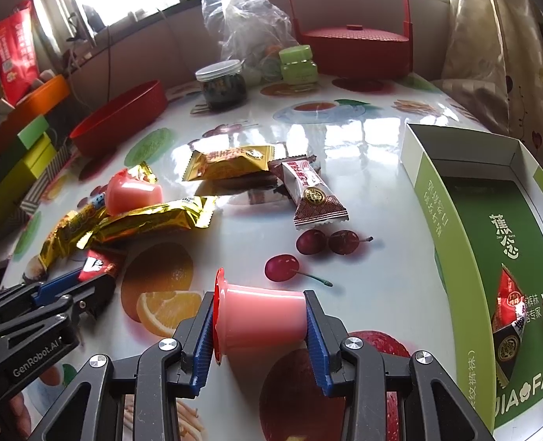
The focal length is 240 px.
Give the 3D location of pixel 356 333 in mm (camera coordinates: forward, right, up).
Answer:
(110, 45, -58)

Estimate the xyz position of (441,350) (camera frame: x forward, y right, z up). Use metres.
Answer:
(0.091, 0.093, -0.067)

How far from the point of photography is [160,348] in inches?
2.73

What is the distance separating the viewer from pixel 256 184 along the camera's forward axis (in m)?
0.20

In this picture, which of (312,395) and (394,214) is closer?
(312,395)

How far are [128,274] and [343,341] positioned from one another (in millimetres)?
160

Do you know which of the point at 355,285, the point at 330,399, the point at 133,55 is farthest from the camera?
the point at 133,55

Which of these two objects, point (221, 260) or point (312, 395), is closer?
point (312, 395)

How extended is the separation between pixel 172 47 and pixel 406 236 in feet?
2.07

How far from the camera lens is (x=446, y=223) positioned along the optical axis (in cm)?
11.3

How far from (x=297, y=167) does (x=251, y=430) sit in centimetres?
16.7

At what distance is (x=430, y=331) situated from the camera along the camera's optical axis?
0.326 feet

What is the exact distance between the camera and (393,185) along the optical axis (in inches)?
6.61

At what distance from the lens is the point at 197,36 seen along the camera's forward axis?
0.43m

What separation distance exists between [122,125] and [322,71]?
0.35m

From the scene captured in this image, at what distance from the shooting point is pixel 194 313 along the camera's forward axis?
0.435 feet

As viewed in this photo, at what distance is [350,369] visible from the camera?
6.7cm

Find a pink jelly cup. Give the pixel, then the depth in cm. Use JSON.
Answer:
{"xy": [259, 317], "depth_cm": 9.2}
